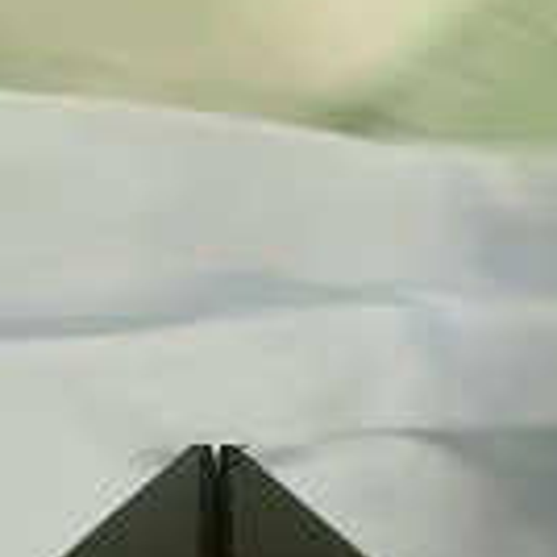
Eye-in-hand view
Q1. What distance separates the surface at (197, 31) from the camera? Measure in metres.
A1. 0.270 metres or so.

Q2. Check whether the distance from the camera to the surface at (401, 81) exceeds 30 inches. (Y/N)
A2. N

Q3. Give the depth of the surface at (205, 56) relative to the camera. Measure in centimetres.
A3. It's 27.0 centimetres away.

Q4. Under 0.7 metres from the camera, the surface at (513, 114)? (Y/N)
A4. Y

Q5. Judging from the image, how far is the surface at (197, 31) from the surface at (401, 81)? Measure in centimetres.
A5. ~7.3 centimetres

